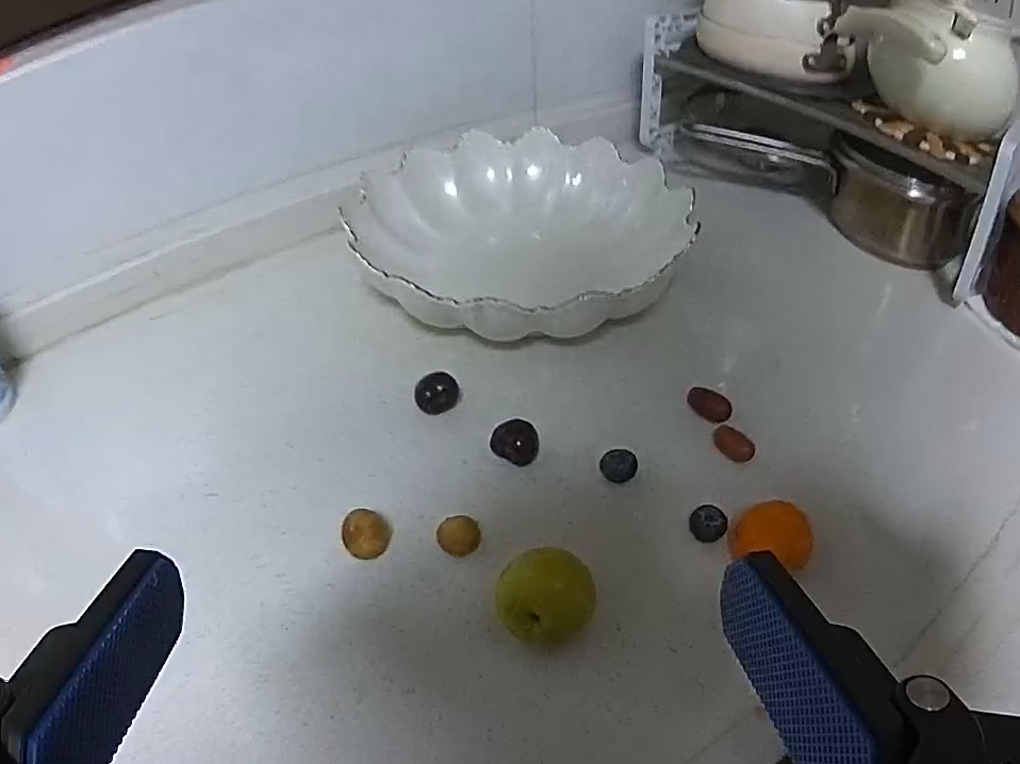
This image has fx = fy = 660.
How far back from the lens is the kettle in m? 0.408
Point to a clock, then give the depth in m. Not in this picture.
